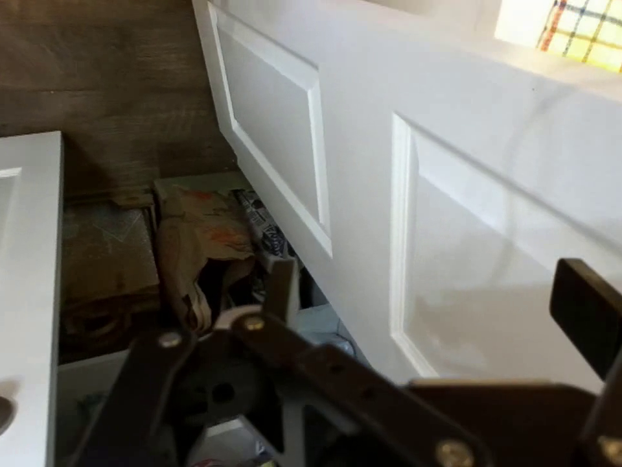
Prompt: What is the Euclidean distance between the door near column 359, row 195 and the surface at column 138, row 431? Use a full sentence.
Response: Taking depth into account, the door near column 359, row 195 and the surface at column 138, row 431 are 51.0 centimeters apart.

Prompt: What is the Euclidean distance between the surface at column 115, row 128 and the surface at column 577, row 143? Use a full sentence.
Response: Taking depth into account, the surface at column 115, row 128 and the surface at column 577, row 143 are 124.8 centimeters apart.

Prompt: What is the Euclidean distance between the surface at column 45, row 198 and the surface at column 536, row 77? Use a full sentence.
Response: Taking depth into account, the surface at column 45, row 198 and the surface at column 536, row 77 are 95.7 centimeters apart.

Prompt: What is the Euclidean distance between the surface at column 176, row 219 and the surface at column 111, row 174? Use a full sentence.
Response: Taking depth into account, the surface at column 176, row 219 and the surface at column 111, row 174 are 28.5 centimeters apart.

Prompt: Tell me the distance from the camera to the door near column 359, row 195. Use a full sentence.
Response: The estimated depth of the door near column 359, row 195 from the camera is 57.9 centimeters.

